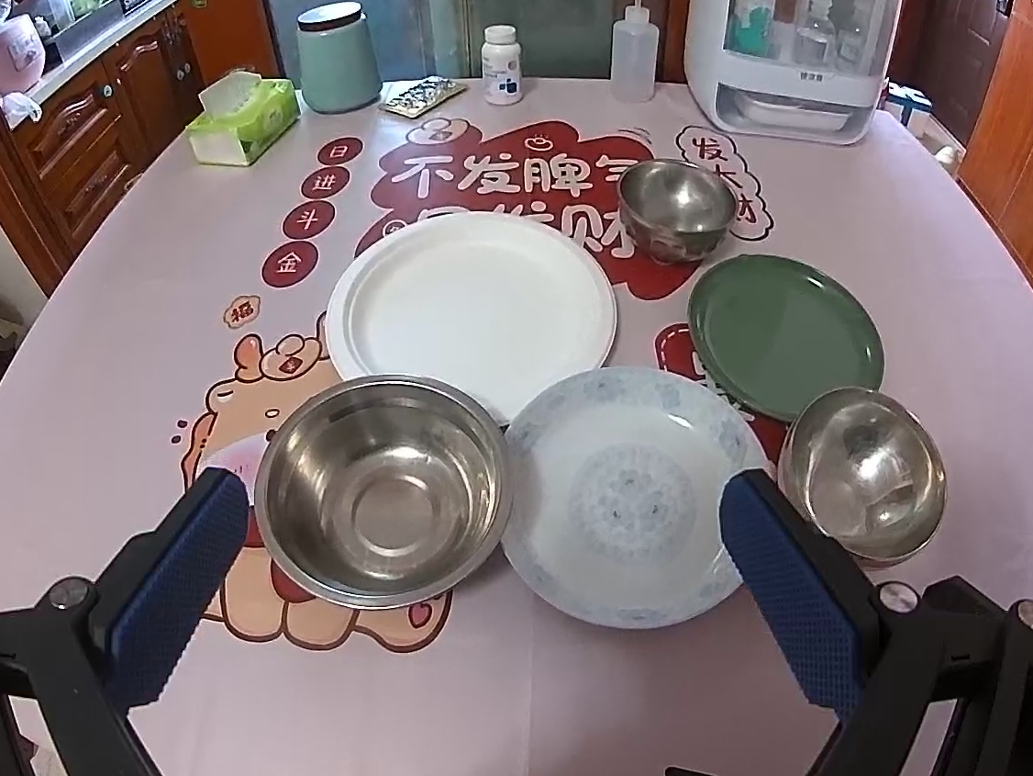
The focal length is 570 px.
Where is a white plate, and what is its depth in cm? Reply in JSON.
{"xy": [473, 312], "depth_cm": 46.2}
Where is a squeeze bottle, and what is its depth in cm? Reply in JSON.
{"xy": [634, 55], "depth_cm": 66.3}
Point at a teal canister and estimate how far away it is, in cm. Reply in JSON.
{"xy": [338, 57], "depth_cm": 67.3}
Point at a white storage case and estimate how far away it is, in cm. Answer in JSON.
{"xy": [790, 28], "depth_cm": 54.9}
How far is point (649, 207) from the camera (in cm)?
49.1
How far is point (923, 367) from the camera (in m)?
0.386
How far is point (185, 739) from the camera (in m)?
0.237
